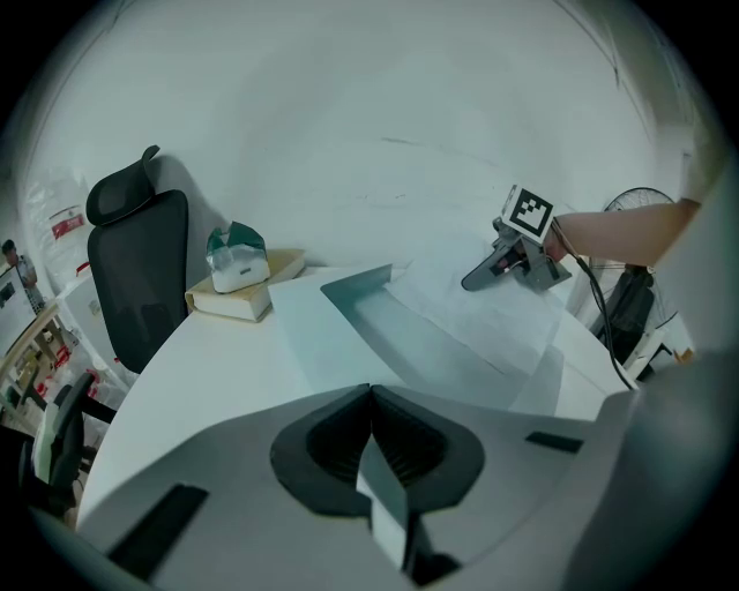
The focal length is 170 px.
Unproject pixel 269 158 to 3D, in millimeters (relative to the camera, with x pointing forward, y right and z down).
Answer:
(320, -241, -332)

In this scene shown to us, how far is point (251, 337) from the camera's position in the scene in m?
0.23

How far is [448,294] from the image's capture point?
30.5cm

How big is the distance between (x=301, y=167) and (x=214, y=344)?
410 millimetres

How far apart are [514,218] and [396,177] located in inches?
11.67

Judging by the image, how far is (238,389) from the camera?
16.0 cm

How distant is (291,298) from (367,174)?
1.147ft

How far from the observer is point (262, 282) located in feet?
0.85

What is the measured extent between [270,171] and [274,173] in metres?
0.01

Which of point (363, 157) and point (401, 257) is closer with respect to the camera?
point (363, 157)

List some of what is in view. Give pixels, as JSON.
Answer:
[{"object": "paper", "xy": [473, 323]}]

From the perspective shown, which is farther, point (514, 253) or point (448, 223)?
point (448, 223)

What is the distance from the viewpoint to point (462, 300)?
289 millimetres

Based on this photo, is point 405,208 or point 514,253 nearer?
point 514,253

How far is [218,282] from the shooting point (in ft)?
0.68

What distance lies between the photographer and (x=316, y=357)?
137mm

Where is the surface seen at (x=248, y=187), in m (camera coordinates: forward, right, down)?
(0.348, -0.308, -0.277)

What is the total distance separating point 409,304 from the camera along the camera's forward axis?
32.3 cm
